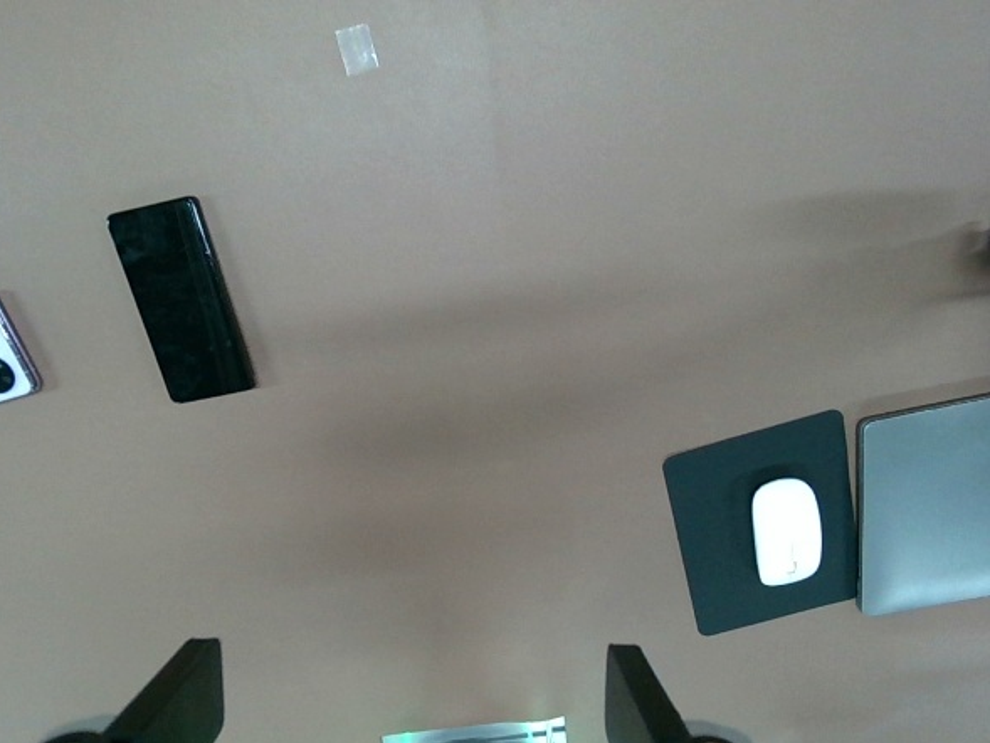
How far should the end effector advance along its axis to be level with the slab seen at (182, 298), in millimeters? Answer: 363
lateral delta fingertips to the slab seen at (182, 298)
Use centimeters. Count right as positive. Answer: -20.9
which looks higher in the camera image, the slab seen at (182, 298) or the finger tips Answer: the slab seen at (182, 298)
